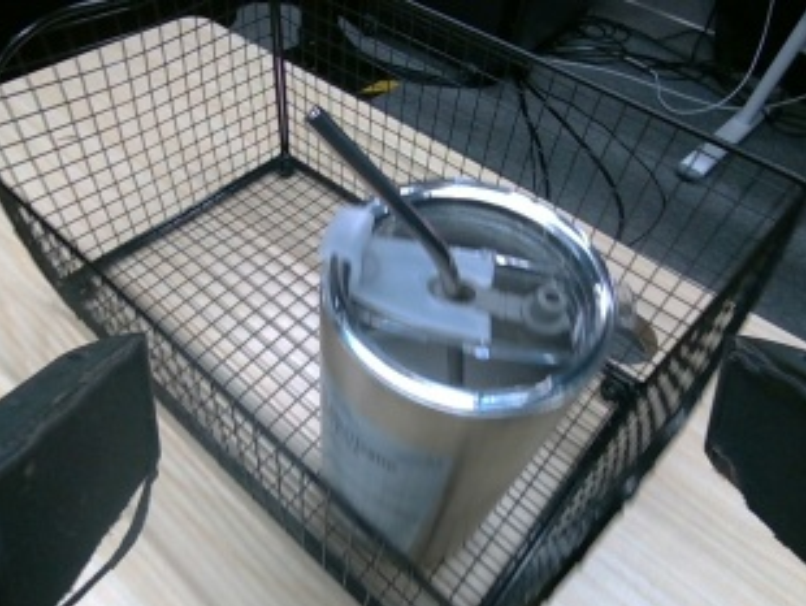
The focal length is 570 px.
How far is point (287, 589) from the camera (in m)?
0.270
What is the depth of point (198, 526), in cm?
28.4
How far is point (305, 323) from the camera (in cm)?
36.4
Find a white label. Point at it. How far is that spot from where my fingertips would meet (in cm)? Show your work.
Where the fingertips would meet: pixel (423, 344), depth ≈ 11.2 cm
White label: pixel (388, 477), depth ≈ 18.2 cm
Ahead = object depth - fingertip depth = 18.2 - 11.2 = 7.0 cm
Right of the fingertips ≈ -0.6 cm
Down from the fingertips ≈ 4.7 cm
Total distance = √(ahead² + right² + down²) = √(7.0² + (-0.6)² + 4.7²) = 8.5 cm
